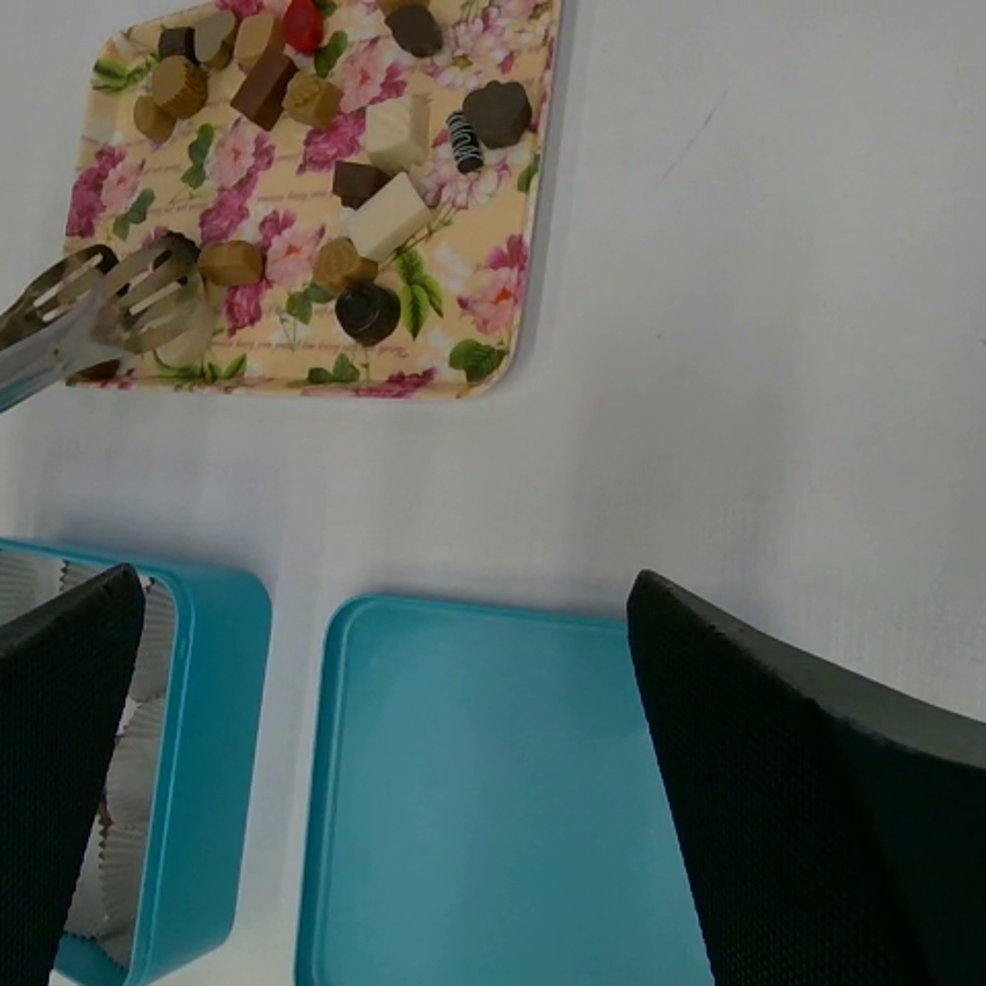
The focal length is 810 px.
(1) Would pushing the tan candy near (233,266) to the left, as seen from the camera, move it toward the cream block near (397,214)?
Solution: No.
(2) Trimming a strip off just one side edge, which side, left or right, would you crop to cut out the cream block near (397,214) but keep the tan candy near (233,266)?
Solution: Right.
